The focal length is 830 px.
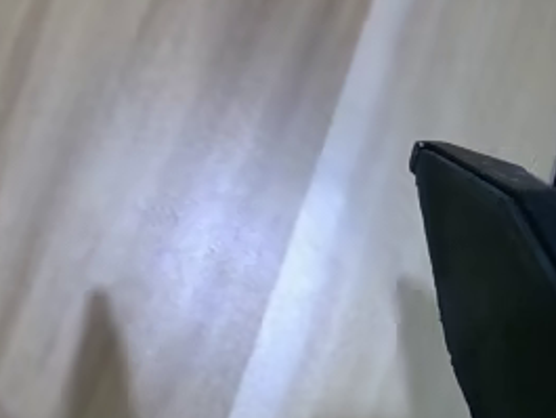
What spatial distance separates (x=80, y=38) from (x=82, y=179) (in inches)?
1.53

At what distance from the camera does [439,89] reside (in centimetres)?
20.7

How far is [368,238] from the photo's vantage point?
201mm

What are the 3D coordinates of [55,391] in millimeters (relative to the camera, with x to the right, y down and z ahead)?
(-53, 44, 197)

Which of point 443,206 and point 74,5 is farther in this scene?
point 74,5

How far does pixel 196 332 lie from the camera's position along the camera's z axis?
0.20m

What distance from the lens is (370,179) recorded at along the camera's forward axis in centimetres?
20.4

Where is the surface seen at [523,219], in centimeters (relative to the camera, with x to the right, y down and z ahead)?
(2.7, 0.1, 9.9)

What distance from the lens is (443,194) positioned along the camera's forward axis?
0.389ft

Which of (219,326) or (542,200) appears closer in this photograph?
(542,200)

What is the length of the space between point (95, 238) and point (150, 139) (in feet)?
0.09

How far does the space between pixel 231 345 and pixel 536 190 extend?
0.11 meters

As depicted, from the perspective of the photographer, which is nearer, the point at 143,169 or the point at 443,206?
the point at 443,206

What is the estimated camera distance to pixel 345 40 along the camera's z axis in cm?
21.1

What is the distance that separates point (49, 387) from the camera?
19.7 centimetres

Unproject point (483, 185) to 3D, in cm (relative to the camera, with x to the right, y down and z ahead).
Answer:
(2.5, -0.3, 10.8)

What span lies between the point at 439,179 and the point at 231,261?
9.0cm

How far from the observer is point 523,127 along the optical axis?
0.20m

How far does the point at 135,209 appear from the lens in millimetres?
204

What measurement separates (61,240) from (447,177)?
11.6 centimetres

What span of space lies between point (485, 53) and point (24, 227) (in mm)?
122
